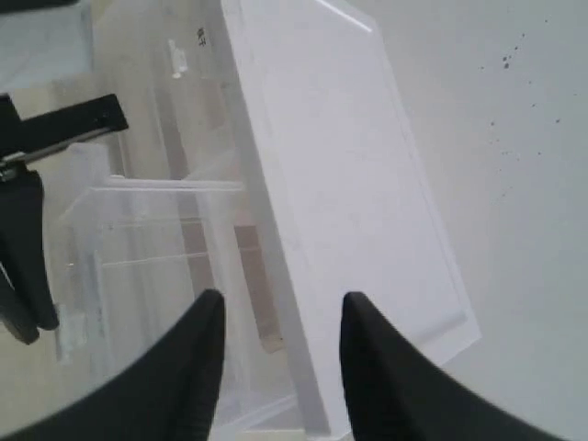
3D distance between point 349,311 and point 179,418 (centimetres)	5
nearer of point 37,369 and point 53,424	point 53,424
camera depth of point 179,418 (centimetres)	7
closer: point 118,386 or point 349,311	point 118,386
point 172,402 distance from lens (centimetres)	7
point 386,360 depth (centimetres)	8
